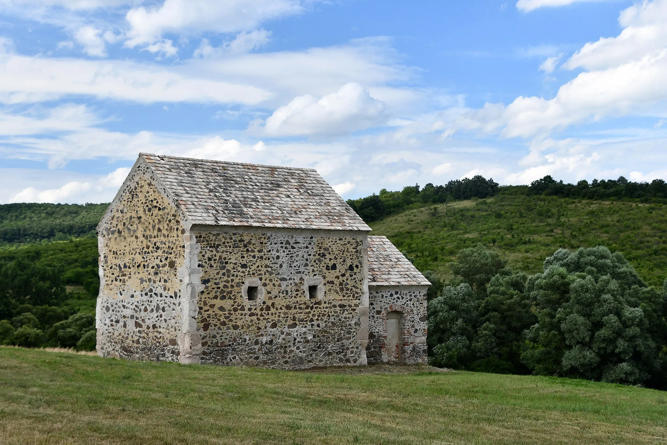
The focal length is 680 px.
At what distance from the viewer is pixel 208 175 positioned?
19.5 meters

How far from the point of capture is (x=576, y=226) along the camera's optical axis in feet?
167

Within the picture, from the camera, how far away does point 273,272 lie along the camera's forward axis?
18547mm

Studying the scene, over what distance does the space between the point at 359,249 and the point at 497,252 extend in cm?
2244

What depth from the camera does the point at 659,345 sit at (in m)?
27.7

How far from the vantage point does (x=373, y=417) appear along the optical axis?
39.4 feet

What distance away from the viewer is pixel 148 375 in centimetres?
1392

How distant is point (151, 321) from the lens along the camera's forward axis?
1834 centimetres

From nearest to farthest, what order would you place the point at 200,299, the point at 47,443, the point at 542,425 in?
the point at 47,443 → the point at 542,425 → the point at 200,299

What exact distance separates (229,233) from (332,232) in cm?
327

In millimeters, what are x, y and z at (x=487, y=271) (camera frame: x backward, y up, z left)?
(-33688, -2404, -7557)

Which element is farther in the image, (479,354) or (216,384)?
(479,354)

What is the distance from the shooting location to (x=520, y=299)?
3034cm

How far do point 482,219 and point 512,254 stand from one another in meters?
11.9

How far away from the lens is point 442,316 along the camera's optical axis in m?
29.3

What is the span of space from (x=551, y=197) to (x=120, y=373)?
53074 millimetres

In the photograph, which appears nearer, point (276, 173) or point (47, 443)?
point (47, 443)

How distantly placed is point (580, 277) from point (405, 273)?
344 inches

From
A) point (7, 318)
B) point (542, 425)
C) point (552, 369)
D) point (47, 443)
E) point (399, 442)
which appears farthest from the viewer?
point (7, 318)

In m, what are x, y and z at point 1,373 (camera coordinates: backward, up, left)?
(-12.27, -2.70, 5.95)

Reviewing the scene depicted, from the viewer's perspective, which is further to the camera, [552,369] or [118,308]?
[552,369]

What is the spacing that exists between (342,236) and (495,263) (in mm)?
16326

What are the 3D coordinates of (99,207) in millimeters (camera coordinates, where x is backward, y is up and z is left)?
(-75062, 1643, 25696)
